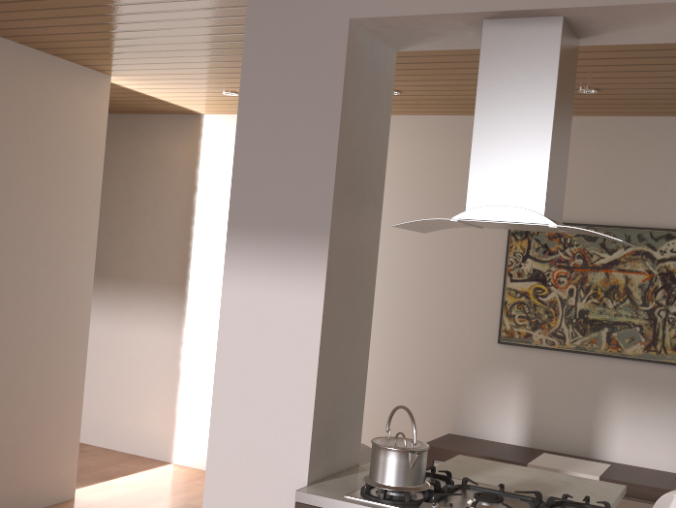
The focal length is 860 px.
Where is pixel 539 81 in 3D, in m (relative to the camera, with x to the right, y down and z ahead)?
(0.61, -0.52, 2.59)

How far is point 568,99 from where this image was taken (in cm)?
272

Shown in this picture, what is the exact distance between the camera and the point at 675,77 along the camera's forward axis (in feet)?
13.8

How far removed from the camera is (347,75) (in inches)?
111

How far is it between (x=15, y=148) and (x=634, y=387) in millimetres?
3863

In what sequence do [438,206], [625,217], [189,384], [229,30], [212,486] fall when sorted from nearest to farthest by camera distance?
[212,486], [229,30], [625,217], [438,206], [189,384]

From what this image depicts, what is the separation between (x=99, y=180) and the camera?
215 inches

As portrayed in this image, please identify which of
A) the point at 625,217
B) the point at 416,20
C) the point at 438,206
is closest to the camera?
the point at 416,20

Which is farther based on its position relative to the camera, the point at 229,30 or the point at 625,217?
the point at 625,217

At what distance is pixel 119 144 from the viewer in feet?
23.0

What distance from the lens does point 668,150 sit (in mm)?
5122

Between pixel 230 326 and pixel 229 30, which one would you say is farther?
pixel 229 30

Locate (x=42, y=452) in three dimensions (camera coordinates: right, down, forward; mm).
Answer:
(-1791, 1200, 5187)

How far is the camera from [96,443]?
22.8 ft

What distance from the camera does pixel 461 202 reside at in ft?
18.7

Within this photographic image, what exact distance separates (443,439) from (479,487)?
8.17ft

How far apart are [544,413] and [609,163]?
1.60 meters

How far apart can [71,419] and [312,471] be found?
3043 millimetres

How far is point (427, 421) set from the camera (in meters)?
5.70

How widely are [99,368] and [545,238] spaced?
12.3ft

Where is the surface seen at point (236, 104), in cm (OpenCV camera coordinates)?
(-71, -105, 608)

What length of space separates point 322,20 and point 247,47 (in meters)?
0.30

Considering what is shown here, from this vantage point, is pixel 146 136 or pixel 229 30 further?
pixel 146 136
